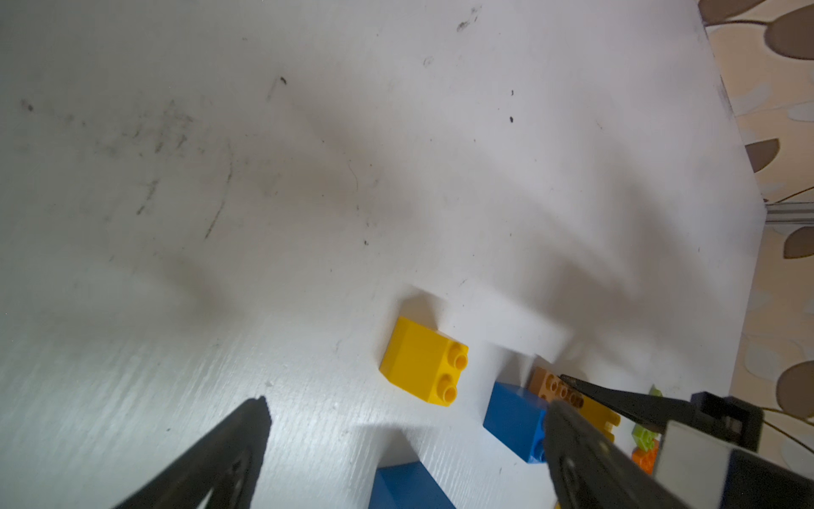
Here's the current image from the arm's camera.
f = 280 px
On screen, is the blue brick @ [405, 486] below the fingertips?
Yes.
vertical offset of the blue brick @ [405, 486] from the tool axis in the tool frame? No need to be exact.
9 cm down.
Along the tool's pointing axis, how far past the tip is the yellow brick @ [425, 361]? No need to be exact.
About 5 cm.
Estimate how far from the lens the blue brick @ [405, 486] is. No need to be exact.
About 16 cm.
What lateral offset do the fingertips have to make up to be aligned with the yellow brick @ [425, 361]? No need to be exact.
1 cm to the right.
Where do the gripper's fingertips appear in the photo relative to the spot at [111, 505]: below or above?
Above.
